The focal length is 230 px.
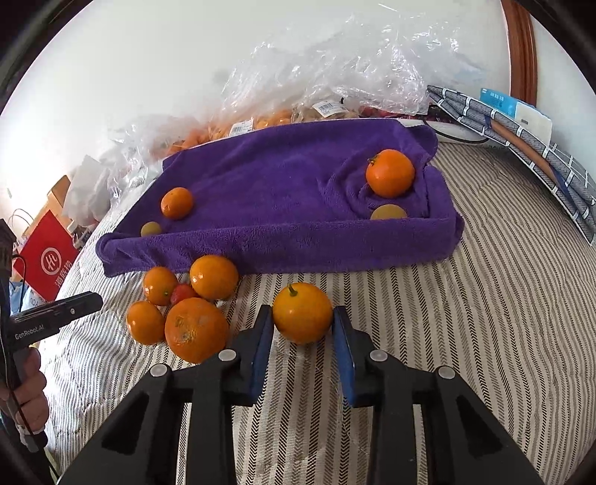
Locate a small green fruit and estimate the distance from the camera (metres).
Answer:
(151, 228), 0.209 metres

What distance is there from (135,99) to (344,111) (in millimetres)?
527

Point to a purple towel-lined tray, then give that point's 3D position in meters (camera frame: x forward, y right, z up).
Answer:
(283, 239), at (0.142, -0.011, 0.009)

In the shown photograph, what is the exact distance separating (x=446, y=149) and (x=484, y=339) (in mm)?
262

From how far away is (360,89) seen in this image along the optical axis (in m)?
0.271

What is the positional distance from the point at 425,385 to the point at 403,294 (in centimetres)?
8.0

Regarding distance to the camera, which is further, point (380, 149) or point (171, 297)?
point (380, 149)

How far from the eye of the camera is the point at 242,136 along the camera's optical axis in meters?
0.292

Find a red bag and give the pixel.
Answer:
(48, 257)

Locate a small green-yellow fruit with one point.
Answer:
(388, 213)

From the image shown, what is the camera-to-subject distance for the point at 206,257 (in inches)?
5.92

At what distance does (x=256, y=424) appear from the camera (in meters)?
0.097

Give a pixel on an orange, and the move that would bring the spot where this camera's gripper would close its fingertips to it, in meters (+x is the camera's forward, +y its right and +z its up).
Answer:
[176,202], offset (0.092, -0.139, 0.093)

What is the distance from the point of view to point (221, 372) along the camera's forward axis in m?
0.066

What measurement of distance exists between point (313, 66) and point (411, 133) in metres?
0.229

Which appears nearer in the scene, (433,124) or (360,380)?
(360,380)

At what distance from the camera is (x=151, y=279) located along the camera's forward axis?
0.489 feet

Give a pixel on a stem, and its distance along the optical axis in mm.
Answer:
[293, 290], 111 mm

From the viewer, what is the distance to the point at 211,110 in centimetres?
39.2

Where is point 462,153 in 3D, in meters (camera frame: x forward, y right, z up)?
(0.237, 0.221, 0.138)

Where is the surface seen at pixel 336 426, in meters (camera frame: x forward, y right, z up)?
(0.091, 0.017, -0.087)

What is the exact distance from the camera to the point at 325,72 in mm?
303

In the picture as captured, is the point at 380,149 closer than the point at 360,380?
No
